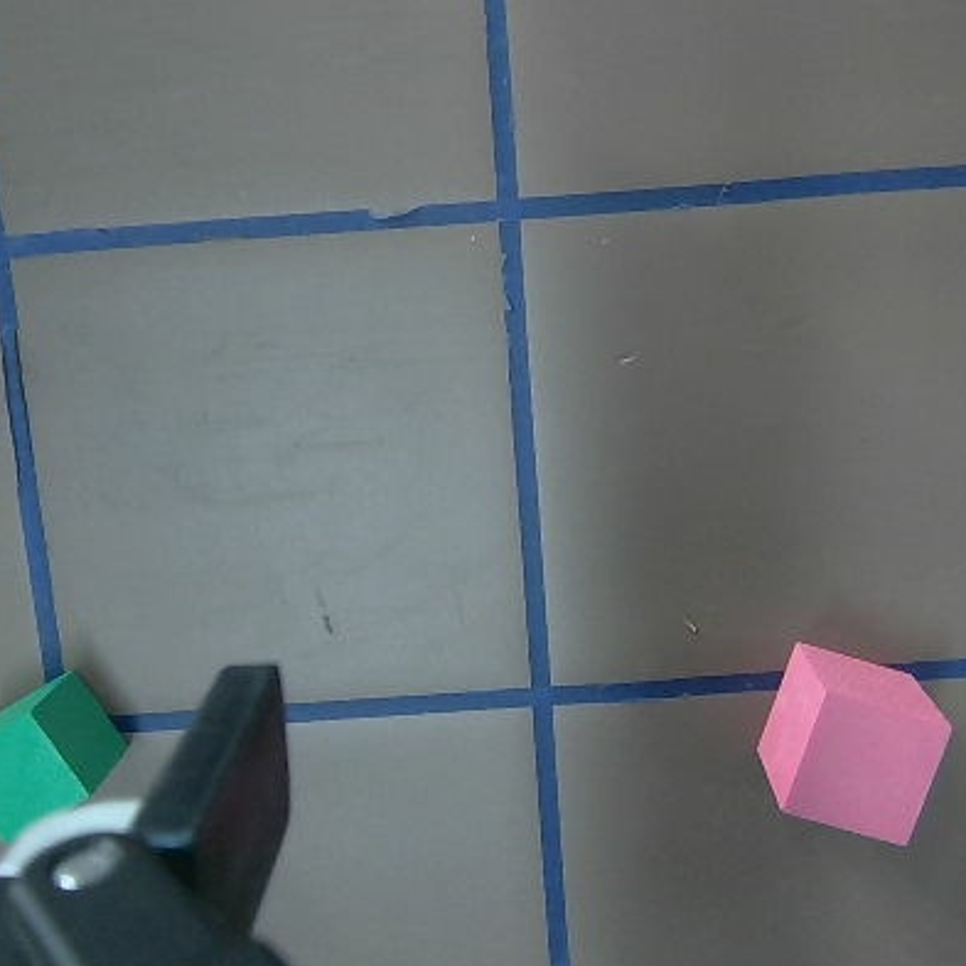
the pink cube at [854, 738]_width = 7.9 centimeters
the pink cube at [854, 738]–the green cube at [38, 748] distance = 36.3 centimeters
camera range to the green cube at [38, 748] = 51.8 centimeters
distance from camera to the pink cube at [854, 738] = 49.7 centimeters
